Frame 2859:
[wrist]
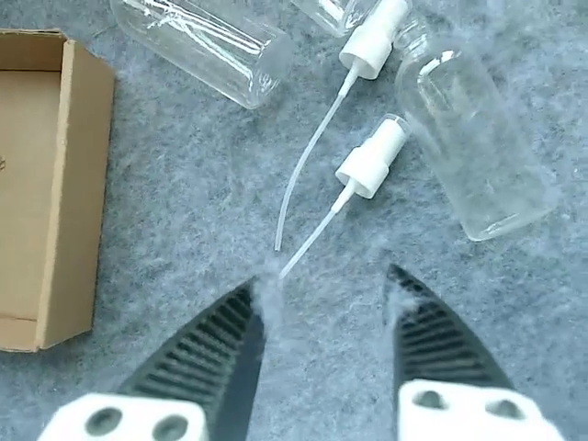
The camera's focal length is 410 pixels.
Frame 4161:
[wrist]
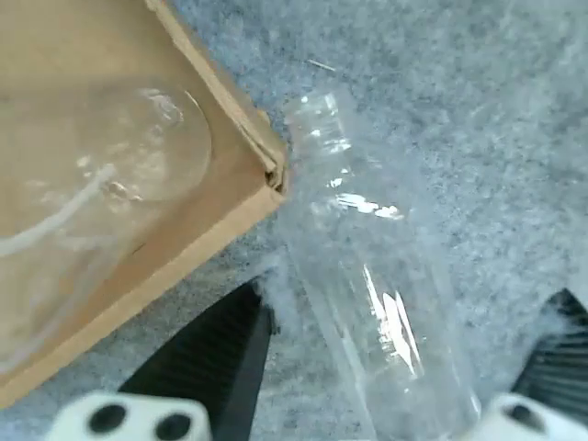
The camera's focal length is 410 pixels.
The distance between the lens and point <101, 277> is 5.8 inches.
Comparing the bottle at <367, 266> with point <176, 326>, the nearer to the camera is the bottle at <367, 266>.
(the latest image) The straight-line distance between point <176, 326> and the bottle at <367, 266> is 3.1 inches.
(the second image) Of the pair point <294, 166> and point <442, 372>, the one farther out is point <442, 372>.
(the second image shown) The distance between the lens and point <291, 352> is 6.4 inches.
